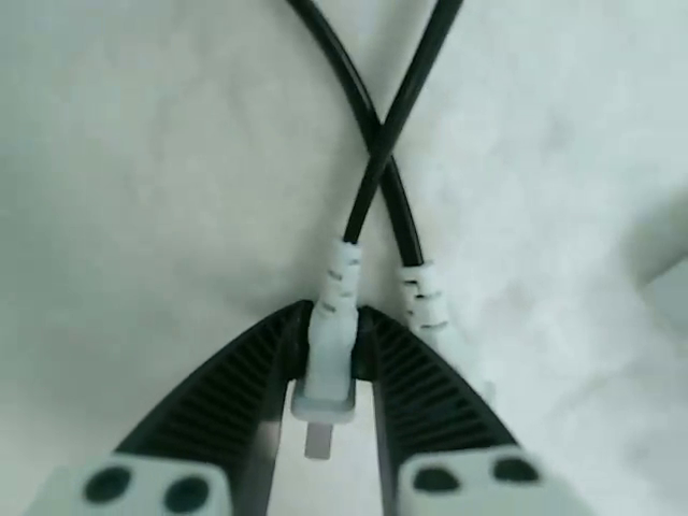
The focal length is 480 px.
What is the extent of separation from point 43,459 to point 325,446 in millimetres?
86

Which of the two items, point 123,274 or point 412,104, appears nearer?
point 412,104

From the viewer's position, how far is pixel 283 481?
0.142 meters

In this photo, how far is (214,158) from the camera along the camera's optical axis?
0.100 metres

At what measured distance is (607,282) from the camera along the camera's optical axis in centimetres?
11.1

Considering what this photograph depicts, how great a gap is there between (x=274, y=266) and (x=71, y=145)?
48 mm

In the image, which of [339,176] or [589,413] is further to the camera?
[589,413]

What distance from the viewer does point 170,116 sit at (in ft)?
0.316

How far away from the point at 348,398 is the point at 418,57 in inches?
2.99

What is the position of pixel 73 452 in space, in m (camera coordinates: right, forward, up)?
(-0.080, 0.138, -0.055)

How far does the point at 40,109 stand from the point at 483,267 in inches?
3.84

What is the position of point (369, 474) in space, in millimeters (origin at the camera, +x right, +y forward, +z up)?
(4, 140, -62)

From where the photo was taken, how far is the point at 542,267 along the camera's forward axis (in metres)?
0.109

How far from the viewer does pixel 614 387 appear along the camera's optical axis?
12.5 cm

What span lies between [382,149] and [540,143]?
0.032m

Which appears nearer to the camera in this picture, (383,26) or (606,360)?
(383,26)

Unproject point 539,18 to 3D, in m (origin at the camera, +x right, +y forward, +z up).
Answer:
(0.033, 0.087, 0.043)

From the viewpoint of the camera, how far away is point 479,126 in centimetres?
9.6

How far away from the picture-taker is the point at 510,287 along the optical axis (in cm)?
11.2

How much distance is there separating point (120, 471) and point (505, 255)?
8.4 centimetres

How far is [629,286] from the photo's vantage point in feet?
0.365

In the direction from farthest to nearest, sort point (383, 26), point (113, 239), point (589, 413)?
point (589, 413), point (113, 239), point (383, 26)

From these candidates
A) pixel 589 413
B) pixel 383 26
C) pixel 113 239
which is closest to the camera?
pixel 383 26
